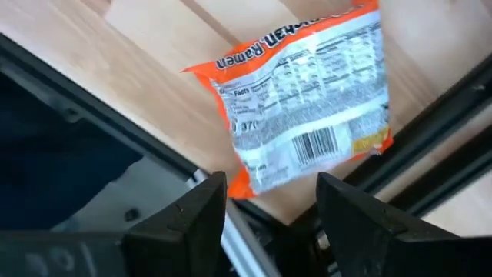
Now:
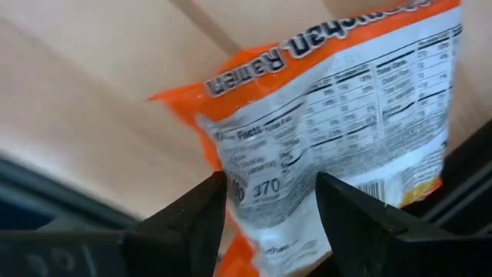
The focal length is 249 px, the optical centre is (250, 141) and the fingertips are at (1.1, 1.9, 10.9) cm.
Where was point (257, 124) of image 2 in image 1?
[246, 87]
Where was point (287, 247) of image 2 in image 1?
[265, 167]
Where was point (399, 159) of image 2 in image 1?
[343, 112]
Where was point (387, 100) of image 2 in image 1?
[326, 71]
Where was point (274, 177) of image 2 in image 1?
[255, 119]
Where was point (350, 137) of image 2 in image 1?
[304, 94]
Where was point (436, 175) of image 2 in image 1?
[381, 130]
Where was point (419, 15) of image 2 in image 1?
[342, 18]
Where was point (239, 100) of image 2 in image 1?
[236, 72]
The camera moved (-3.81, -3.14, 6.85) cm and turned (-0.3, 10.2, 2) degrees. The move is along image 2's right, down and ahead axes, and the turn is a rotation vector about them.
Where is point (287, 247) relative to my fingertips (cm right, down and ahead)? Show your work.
Same point in image 1: (265, 167)
Lens distortion: small
Without the rotation = (265, 167) rotated by (0.3, -10.2, -2) degrees = (221, 166)
Parallax in y = 166 − 247 = -81 px
Pixels from centre = 166 − 141 = 25 px
Depth = (focal length × move down − pixels from centre × move ahead) / parallax = (249 × (-3.14) − 25 × 6.85) / (-81) = (-781.86 − 171.25) / (-81) = -953.11 / (-81) = 11.8 cm
Right of the camera = (x − centre x) × depth / focal length = (287 − 250) × 11.8 / 249 = 1.8 cm
Down from the camera = (y − centre y) × depth / focal length = (247 − 141) × 11.8 / 249 = 5.0 cm
From the fingertips = (right, down, depth) − fingertips = (1.8, 5.0, 11.8) − (1.1, 1.9, 10.9) = (0.7, 3.1, 0.9) cm
If I closed now, would that point be between the fingertips? no
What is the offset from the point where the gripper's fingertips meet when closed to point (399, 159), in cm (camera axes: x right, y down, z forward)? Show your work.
Same point in image 1: (343, 112)
Lens distortion: small
Without the rotation = (343, 112) rotated by (0.3, -10.2, -2) degrees = (294, 110)
Parallax in x = 294 − 399 = -105 px
Pixels from centre = 294 − 250 = 44 px
Depth = (focal length × move right − pixels from centre × move ahead) / parallax = (249 × (-3.81) − 44 × 6.85) / (-105) = (-948.69 − 301.4) / (-105) = -1250.09 / (-105) = 11.9 cm
Right of the camera = (x − centre x) × depth / focal length = (399 − 250) × 11.9 / 249 = 7.1 cm
Down from the camera = (y − centre y) × depth / focal length = (159 − 141) × 11.9 / 249 = 0.9 cm
From the fingertips = (right, down, depth) − fingertips = (7.1, 0.9, 11.9) − (1.1, 1.9, 10.9) = (6.0, -1.0, 1.0) cm
If I closed now, would that point be between the fingertips? no
